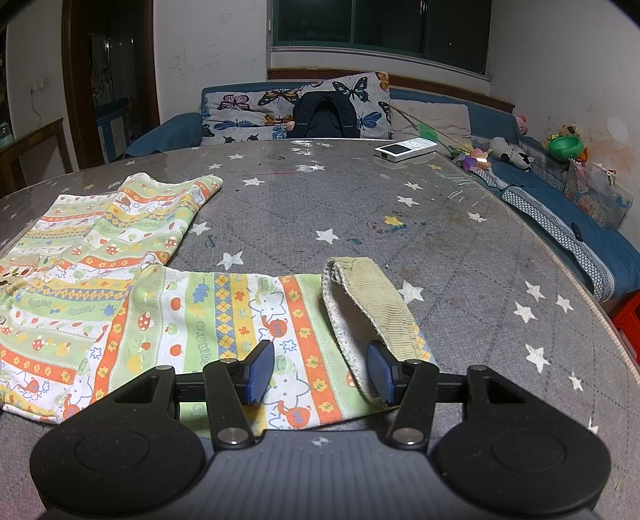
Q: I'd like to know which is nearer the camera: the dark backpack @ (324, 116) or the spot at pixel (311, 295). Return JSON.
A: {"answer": "spot at pixel (311, 295)"}
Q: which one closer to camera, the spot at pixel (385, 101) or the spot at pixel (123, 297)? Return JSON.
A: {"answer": "spot at pixel (123, 297)"}
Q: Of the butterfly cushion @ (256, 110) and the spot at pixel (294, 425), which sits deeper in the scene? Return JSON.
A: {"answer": "butterfly cushion @ (256, 110)"}
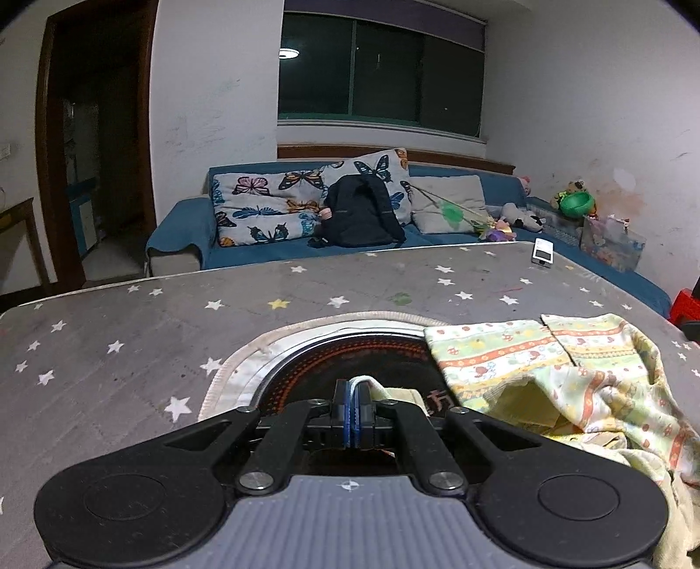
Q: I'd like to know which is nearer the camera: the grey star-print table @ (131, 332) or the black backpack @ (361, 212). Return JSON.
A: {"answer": "grey star-print table"}
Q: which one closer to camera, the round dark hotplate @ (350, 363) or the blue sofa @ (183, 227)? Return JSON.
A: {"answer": "round dark hotplate"}
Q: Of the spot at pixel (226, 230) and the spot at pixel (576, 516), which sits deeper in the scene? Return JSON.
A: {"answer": "spot at pixel (226, 230)"}
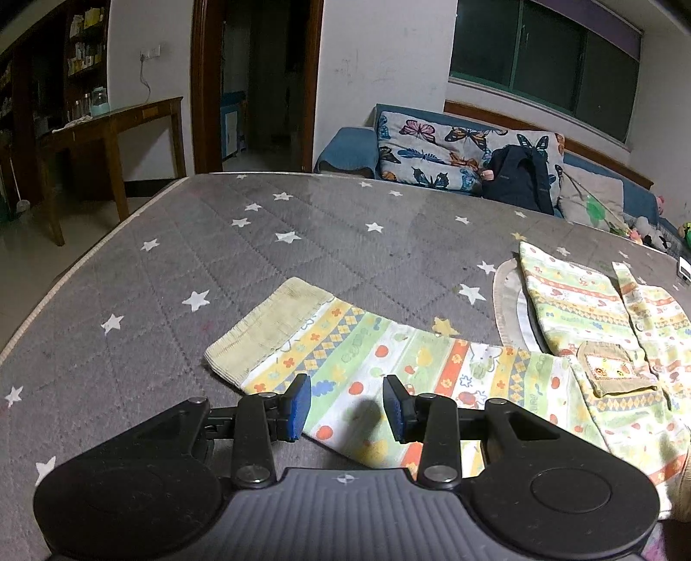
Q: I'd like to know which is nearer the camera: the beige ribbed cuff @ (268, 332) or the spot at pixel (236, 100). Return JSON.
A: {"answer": "beige ribbed cuff @ (268, 332)"}
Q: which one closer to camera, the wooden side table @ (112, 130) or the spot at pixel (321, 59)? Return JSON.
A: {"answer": "wooden side table @ (112, 130)"}
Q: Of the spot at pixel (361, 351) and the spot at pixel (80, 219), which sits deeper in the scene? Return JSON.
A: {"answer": "spot at pixel (80, 219)"}
